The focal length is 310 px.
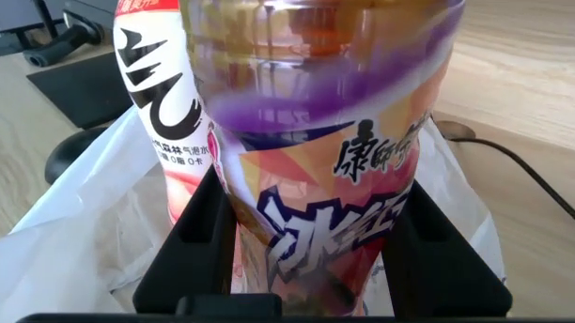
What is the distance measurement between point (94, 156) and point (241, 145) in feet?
0.56

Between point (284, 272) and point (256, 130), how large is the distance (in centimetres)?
4.6

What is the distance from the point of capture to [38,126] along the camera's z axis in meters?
0.38

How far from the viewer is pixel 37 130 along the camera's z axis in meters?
0.37

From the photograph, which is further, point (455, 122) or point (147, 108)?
point (455, 122)

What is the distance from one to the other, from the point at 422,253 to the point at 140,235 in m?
0.20

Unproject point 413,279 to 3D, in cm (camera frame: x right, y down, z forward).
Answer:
(3.1, 2.9, 7.7)

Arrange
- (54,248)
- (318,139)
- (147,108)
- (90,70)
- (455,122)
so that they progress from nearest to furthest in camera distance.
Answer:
(318,139) < (147,108) < (54,248) < (455,122) < (90,70)

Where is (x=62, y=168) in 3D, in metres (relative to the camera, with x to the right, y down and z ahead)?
(-0.213, 0.007, 0.281)

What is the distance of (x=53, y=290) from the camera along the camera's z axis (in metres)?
0.17

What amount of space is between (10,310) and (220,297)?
0.520 ft

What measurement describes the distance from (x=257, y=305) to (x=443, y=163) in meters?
0.17

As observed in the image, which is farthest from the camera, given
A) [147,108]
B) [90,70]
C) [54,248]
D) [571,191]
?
[90,70]

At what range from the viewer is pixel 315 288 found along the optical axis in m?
0.09

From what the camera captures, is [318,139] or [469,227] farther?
[469,227]

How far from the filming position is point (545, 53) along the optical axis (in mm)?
307

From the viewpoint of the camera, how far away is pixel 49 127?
37.9 centimetres

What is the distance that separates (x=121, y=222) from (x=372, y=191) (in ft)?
0.66

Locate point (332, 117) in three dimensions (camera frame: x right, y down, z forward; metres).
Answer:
(0.009, -0.009, 0.060)

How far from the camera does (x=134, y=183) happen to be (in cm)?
22.0

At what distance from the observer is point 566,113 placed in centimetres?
32.2

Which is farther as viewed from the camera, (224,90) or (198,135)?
(198,135)

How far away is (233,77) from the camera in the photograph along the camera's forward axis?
0.06 m
